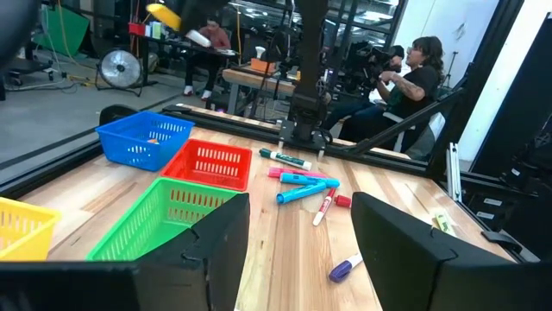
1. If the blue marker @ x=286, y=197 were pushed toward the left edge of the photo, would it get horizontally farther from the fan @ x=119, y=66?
No
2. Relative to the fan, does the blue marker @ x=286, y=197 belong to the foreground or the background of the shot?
The foreground
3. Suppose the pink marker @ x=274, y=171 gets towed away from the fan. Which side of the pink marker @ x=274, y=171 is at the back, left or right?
Left
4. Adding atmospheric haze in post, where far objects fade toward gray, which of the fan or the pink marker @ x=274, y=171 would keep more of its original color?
The pink marker
